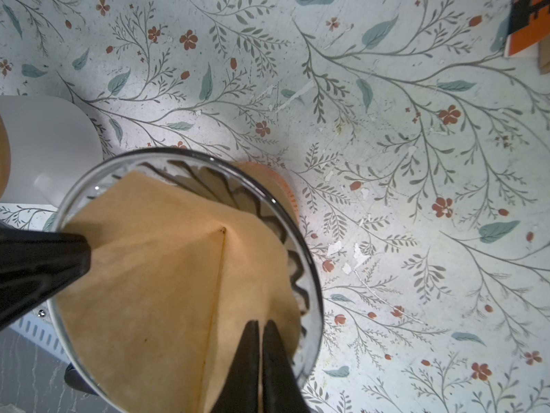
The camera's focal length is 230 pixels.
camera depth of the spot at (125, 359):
98mm
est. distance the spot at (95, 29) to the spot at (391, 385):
461mm
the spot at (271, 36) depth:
207mm
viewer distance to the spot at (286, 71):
211mm
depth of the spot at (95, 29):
217mm
